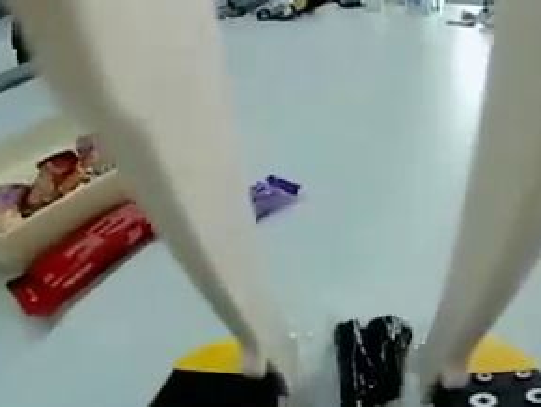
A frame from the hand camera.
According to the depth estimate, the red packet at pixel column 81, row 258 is 17.5 cm from the camera.
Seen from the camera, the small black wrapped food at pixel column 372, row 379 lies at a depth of 11.4 cm.
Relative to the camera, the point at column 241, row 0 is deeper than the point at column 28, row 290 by 197.5 cm.
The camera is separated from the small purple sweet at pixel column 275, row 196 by 21.7 cm.
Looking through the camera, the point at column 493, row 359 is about 7.9 cm away.
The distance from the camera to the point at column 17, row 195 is 21.7 cm.
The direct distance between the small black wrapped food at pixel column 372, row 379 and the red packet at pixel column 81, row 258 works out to 14.0 cm.
